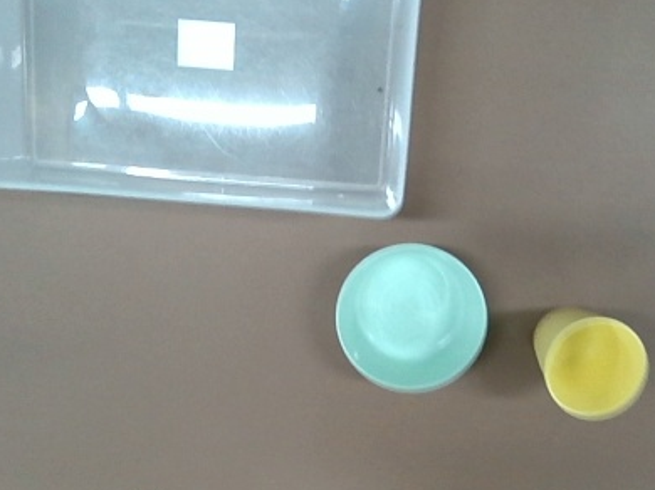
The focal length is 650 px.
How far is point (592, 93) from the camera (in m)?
0.53
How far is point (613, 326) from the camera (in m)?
0.49
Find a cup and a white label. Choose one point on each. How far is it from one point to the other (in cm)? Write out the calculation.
Cup: pixel (593, 359), depth ≈ 51.6 cm
White label: pixel (205, 42), depth ≈ 51.6 cm
Difference in the image plane ≈ 39.9 cm
Depth difference = 51.6 − 51.6 = 0.0 cm
Total distance = √(difference in the image plane² + depth difference²) = √(39.9² + 0.0²) = 39.9 cm
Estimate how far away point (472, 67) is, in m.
0.52
